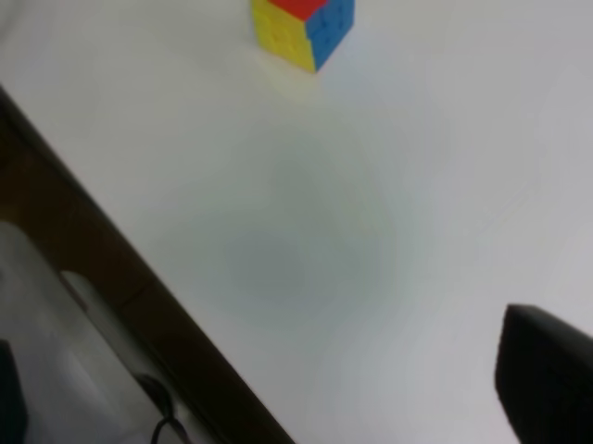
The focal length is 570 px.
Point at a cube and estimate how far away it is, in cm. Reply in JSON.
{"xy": [303, 27], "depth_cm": 38.0}
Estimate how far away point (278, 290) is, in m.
0.362
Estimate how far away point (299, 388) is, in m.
0.339
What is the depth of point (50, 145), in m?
0.409
